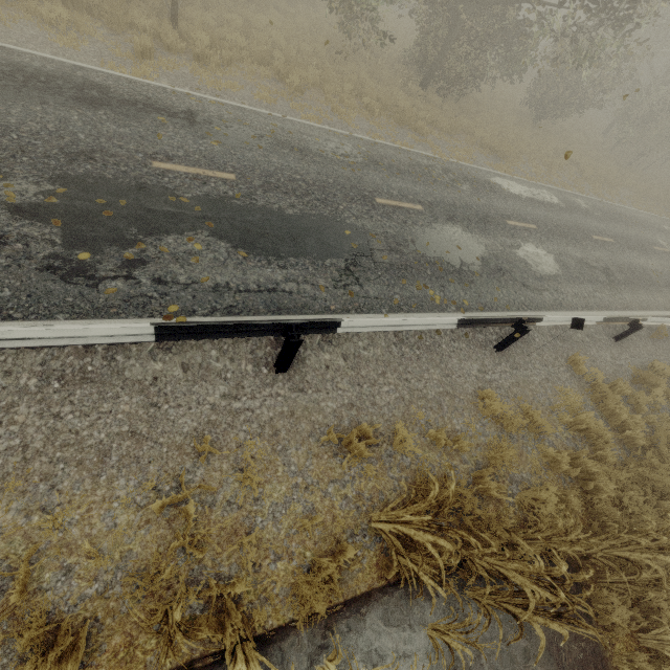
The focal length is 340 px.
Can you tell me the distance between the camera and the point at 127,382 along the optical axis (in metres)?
4.33

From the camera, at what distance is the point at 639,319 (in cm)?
917

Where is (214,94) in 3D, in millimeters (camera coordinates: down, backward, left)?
(-6662, -9289, 3353)

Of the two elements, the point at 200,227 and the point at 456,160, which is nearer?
the point at 200,227

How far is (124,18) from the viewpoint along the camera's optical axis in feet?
30.1

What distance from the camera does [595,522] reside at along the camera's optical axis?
5.57m

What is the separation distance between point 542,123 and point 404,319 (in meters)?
27.1

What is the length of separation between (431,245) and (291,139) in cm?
470

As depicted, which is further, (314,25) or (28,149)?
(314,25)

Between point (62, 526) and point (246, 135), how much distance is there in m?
8.42

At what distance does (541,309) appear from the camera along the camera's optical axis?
8828 mm

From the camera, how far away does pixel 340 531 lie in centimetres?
423

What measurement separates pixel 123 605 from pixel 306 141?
10002 mm

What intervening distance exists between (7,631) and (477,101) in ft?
82.8

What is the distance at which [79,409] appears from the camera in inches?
156

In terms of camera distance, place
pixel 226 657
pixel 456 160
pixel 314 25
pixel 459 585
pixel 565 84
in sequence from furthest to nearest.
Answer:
pixel 565 84 > pixel 314 25 > pixel 456 160 > pixel 459 585 > pixel 226 657

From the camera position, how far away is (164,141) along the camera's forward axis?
22.7ft

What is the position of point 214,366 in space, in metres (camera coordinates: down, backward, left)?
(0.46, -4.86, 1.75)

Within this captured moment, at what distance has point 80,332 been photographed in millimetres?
3605

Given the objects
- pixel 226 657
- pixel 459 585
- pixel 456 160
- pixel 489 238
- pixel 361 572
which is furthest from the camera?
pixel 456 160

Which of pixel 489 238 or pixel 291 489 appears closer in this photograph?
pixel 291 489

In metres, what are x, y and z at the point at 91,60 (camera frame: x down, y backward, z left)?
(-6.67, -8.13, 5.91)

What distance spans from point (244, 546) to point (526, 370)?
6614mm
